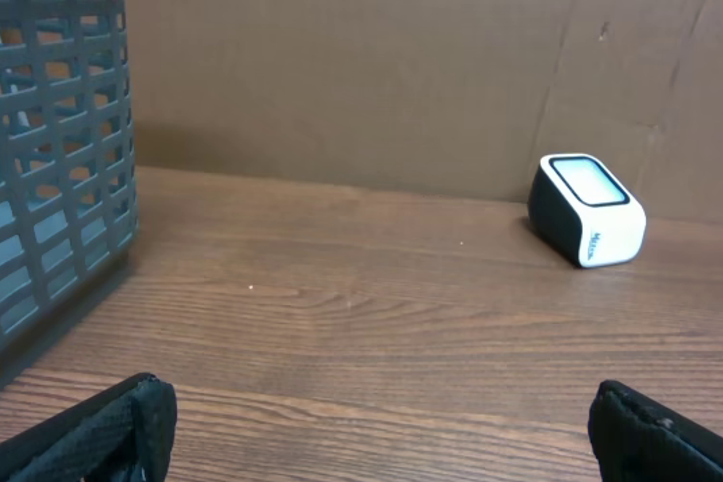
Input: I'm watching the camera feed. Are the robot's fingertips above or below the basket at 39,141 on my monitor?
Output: The robot's fingertips appear below the basket at 39,141 in the image.
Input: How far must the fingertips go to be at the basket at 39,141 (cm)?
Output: 27.7 cm away.
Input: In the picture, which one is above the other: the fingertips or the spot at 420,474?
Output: The fingertips appear above the spot at 420,474 in the picture.
